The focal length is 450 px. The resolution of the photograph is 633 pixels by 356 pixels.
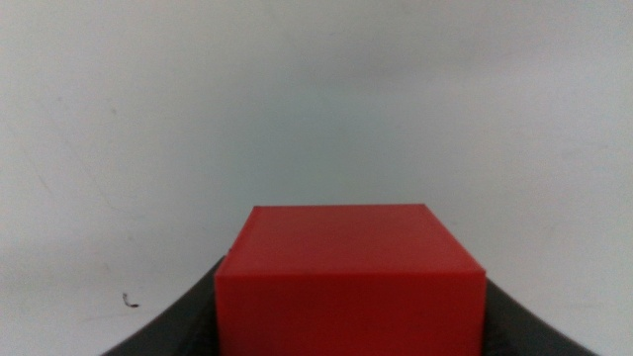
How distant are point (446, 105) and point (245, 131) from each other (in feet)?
0.318

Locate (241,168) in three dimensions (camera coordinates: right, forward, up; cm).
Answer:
(-3.4, 22.4, 0.6)

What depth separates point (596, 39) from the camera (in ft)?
0.651

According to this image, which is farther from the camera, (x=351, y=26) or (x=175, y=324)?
(x=351, y=26)

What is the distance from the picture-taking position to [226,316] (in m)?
0.087

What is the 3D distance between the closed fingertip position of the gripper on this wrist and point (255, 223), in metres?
0.030

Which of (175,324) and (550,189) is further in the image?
(550,189)

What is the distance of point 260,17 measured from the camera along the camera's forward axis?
0.213m

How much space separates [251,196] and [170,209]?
43 millimetres

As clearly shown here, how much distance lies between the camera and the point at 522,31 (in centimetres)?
20.1

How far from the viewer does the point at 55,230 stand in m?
0.238

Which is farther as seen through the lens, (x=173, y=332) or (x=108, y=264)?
(x=108, y=264)

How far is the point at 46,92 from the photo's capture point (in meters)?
0.229

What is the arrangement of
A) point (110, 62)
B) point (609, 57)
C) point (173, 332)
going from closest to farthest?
1. point (173, 332)
2. point (609, 57)
3. point (110, 62)

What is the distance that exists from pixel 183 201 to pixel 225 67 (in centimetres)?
7.0

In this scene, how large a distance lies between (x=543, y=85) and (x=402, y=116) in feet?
0.210

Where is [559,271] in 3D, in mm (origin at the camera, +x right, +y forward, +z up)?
(119, 215, -44)

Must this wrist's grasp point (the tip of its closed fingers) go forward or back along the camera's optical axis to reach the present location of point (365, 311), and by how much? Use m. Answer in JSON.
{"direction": "back", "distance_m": 0.037}

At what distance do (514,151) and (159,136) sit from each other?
0.565ft

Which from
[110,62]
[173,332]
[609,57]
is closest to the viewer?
[173,332]

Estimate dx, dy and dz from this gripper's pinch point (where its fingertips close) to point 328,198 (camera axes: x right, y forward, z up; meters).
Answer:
(0.002, 0.103, 0.023)

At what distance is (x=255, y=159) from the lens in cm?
22.3

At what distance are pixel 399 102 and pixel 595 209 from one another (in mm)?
104

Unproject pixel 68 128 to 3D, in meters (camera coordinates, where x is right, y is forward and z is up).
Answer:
(-0.123, 0.230, 0.027)

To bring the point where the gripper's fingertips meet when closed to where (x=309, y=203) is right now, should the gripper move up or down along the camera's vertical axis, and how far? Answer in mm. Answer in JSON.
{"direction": "up", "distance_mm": 21}

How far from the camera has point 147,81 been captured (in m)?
0.223

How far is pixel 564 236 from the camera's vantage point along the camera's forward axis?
21.2 centimetres
